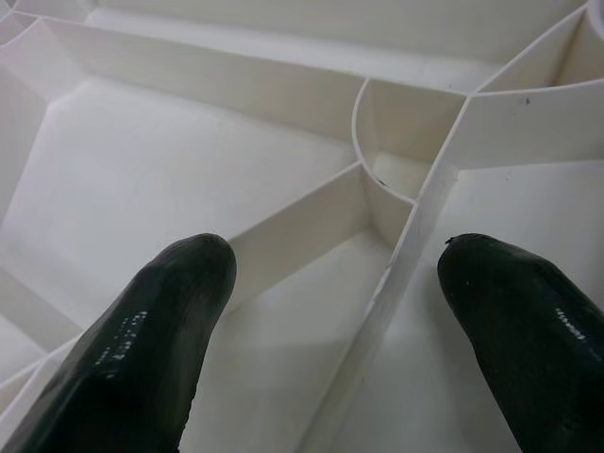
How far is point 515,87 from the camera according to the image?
11.3cm

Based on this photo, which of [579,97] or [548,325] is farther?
[579,97]

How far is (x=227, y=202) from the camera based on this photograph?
0.150 metres

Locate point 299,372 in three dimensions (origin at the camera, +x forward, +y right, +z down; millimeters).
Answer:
(109, -2, 42)

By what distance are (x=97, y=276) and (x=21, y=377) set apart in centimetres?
4.8

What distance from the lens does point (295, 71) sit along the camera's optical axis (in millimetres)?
142

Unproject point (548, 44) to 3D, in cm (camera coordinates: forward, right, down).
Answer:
(10.9, 6.9, -5.1)

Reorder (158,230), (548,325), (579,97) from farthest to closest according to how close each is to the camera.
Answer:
(158,230) > (579,97) > (548,325)

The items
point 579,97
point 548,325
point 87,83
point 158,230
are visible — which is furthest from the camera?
point 87,83

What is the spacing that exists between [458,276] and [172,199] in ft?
0.375

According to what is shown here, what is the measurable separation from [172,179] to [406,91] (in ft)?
0.328

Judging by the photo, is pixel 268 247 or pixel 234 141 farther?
pixel 234 141

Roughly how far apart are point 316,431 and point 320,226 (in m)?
0.056

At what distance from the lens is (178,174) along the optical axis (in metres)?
0.161

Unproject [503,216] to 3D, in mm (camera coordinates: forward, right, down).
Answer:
(112, 58, -2)

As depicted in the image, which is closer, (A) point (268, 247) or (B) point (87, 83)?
(A) point (268, 247)

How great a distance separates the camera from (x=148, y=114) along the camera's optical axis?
0.614ft

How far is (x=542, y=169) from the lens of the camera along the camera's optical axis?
11.4cm

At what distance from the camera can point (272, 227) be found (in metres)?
0.115

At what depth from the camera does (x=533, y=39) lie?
125mm

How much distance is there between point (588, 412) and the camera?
0.179 ft

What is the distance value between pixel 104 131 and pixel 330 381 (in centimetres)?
16.6

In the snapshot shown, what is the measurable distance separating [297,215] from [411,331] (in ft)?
0.149
